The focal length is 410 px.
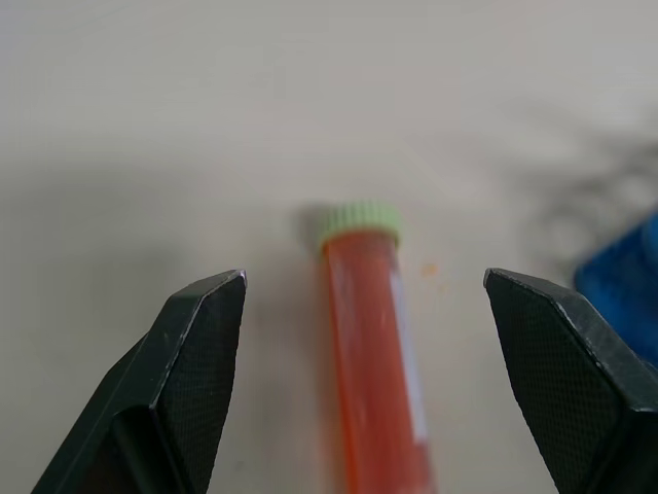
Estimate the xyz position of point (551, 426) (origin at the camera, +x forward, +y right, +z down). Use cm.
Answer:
(7.2, 4.0, 3.2)

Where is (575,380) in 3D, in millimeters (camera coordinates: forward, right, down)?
(66, 41, 22)

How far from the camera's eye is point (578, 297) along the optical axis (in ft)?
0.243

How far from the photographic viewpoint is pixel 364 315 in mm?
145

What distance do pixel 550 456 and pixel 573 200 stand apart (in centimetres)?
20.0

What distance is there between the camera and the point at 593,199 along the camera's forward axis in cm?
23.6

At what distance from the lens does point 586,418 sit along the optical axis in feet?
0.208

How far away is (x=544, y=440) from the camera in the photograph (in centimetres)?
7.4

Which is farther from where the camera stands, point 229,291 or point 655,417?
point 229,291

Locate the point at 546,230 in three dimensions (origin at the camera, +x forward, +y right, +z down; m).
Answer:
(0.216, 0.117, -0.009)

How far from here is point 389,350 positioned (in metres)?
0.140

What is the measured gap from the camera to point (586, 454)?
64 mm

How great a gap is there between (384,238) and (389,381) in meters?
0.056

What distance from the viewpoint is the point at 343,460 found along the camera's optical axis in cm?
13.4

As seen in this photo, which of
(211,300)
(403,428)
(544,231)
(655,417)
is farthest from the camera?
(544,231)

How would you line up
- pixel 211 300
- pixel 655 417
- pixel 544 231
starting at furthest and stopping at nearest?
pixel 544 231 > pixel 211 300 > pixel 655 417

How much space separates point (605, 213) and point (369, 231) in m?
0.159

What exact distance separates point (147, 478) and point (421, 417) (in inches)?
3.84

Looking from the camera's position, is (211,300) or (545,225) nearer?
(211,300)

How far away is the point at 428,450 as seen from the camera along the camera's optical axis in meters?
0.134

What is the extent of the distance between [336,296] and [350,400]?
0.037 meters

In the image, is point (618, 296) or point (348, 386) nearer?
point (348, 386)
